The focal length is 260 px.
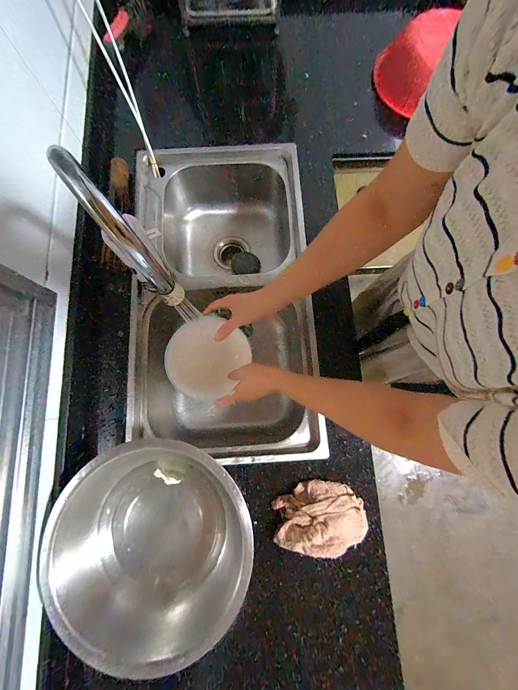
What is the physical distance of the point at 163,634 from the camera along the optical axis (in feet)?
1.300

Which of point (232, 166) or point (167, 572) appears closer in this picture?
point (167, 572)

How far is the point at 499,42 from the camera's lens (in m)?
0.174

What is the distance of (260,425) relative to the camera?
0.660 metres

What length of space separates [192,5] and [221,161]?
40.9 cm

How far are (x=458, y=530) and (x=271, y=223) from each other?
1.620m

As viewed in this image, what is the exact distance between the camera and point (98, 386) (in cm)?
53.9

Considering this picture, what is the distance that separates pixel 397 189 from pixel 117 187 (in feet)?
2.013

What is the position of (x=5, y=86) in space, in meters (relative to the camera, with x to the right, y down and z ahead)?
(-0.533, -0.543, 0.554)

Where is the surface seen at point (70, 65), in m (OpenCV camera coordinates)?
(-0.435, -0.643, 0.607)

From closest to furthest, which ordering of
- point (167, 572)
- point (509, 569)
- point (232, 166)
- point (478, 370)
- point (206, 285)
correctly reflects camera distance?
point (478, 370) → point (167, 572) → point (206, 285) → point (232, 166) → point (509, 569)

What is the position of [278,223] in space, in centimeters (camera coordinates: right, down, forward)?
(5.9, -36.2, 78.1)

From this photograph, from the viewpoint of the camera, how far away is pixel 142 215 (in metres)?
0.647

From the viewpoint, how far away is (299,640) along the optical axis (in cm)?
52.8

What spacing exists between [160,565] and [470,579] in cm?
153.6

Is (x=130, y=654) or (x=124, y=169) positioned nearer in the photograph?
(x=130, y=654)

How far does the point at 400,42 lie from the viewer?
26.14 inches

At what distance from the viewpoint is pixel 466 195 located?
0.759 ft

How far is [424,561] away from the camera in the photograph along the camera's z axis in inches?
48.51

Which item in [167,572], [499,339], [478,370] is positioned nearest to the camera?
[499,339]

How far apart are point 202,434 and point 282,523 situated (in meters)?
0.284

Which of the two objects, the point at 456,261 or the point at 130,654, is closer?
the point at 456,261

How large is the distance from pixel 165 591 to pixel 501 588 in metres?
1.616
